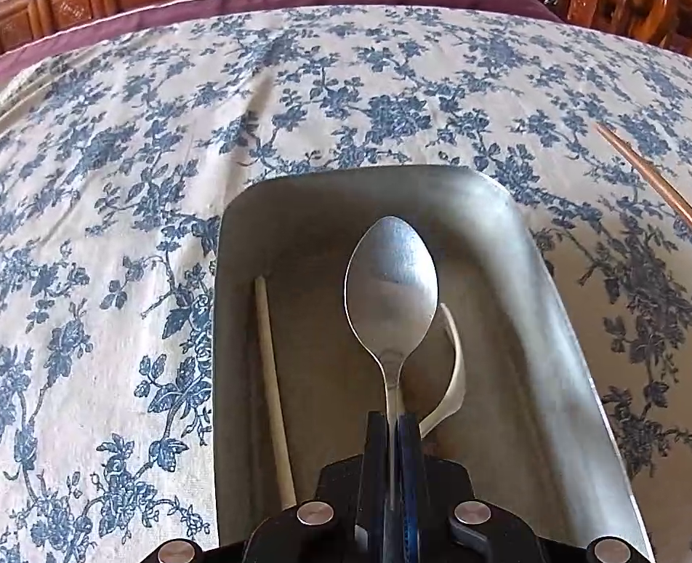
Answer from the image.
Q1. Estimate the camera's range to the point at (417, 4). (Unit: m) Answer in JSON.
A1. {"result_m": 0.803}

Q2. Give me the range from the camera to the point at (583, 130). (Unit: m) Answer in JSON.
A2. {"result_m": 0.318}

Q3. distance from camera to the point at (70, 383)? (Unit: m) Answer in JSON.
A3. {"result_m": 0.189}

Q4. distance the point at (674, 447) and the point at (583, 130)
(Unit: m) Answer in JSON.
A4. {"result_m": 0.263}

Q5. Measure how far the point at (70, 383) and the point at (285, 455) are from each other. (Unit: m) Answer in JSON.
A5. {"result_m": 0.120}

Q6. Checking: how far is the point at (116, 468) from my camera right now? (Unit: m) Answer in JSON.
A6. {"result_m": 0.165}

